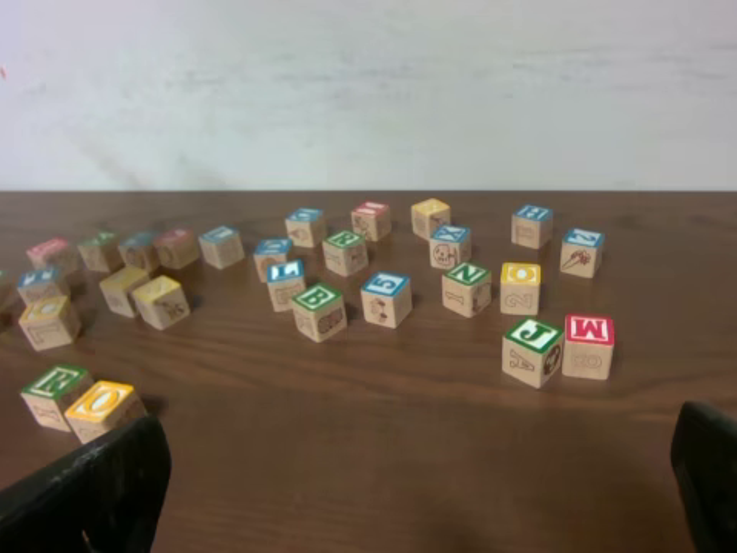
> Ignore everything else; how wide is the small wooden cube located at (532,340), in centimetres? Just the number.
4.2
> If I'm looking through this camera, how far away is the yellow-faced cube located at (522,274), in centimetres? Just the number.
39.3
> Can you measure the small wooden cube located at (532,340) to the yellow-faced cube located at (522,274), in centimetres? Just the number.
8.1
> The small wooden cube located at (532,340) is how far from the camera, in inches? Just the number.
12.8
